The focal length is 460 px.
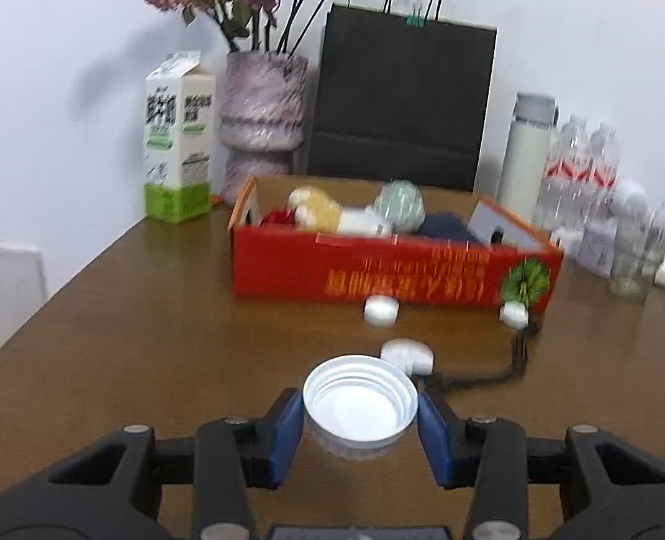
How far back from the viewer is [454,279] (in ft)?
1.416

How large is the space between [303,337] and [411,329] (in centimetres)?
9.8

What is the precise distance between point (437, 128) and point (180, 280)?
1.410ft

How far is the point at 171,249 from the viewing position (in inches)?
20.79

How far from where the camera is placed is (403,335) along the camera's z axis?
39.4 centimetres

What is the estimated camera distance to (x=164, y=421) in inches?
10.56

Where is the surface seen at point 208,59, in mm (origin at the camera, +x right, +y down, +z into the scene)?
(-219, -366, 729)

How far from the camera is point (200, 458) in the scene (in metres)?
0.083

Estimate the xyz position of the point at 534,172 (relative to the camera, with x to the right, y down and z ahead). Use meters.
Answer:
(0.301, -0.149, 0.638)

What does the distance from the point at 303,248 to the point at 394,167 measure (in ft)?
1.078

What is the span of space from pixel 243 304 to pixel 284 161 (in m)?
0.342

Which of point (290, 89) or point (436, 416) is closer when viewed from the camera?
point (436, 416)

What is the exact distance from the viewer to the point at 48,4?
67.2cm

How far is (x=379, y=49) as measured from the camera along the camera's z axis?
0.626 m

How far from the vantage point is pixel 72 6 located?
679 millimetres

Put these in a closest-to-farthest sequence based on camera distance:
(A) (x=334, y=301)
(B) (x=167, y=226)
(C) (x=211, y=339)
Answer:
1. (C) (x=211, y=339)
2. (A) (x=334, y=301)
3. (B) (x=167, y=226)

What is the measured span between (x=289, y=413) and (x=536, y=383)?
0.938 feet

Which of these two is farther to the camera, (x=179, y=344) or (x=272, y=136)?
(x=272, y=136)

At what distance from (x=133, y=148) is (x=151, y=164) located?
23.4 centimetres

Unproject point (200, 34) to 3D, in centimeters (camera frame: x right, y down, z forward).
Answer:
(-23.5, -41.0, 71.1)

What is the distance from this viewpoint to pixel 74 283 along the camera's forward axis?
42.5 cm

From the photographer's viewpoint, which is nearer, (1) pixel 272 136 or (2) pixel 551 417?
(2) pixel 551 417

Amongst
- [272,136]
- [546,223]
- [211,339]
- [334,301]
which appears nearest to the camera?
[211,339]
